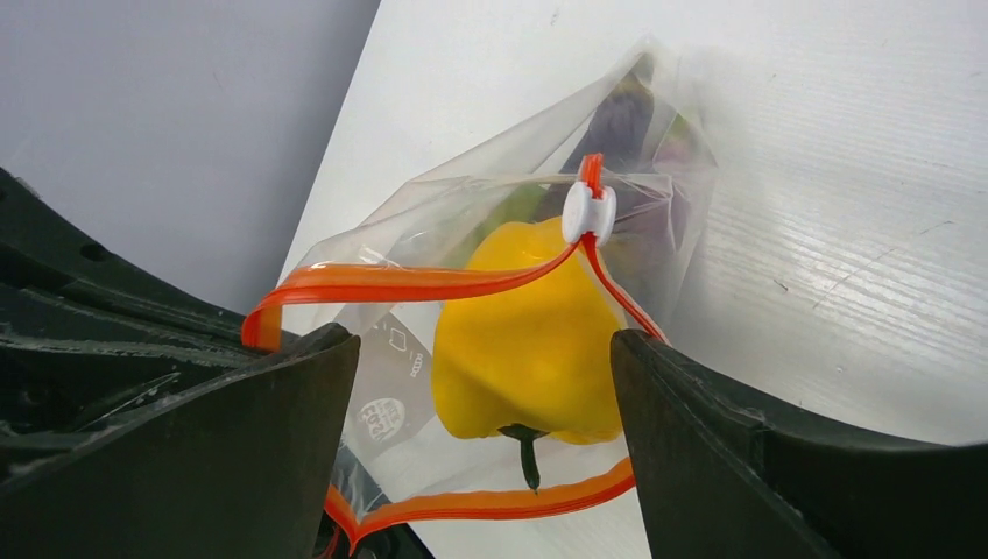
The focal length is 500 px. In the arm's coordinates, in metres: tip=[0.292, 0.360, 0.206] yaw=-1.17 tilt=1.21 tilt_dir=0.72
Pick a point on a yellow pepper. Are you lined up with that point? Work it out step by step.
Yellow pepper: at (523, 384)
Going straight down, the gripper lands at: (514, 342)
Gap right in the picture ≈ 0.001 m
Gap up in the picture ≈ -0.013 m
Picture right, in the arm's axes = (cos(yaw), sin(yaw)) = (cos(-1.17), sin(-1.17)) = (0.390, -0.921)
Picture up, in the arm's axes = (-sin(yaw), cos(yaw)) = (0.921, 0.390)
Move = gap right · picture right + gap up · picture up = 0.001 · (0.390, -0.921) + (-0.013) · (0.921, 0.390) = (-0.012, -0.006) m
Target = tip + move = (0.292, 0.360) + (-0.012, -0.006) = (0.280, 0.354) m
Length of the move = √((-0.012)² + (-0.006)²) = 0.013 m
Lined up (within 0.02 m)? 0.013 < 0.02, so yes
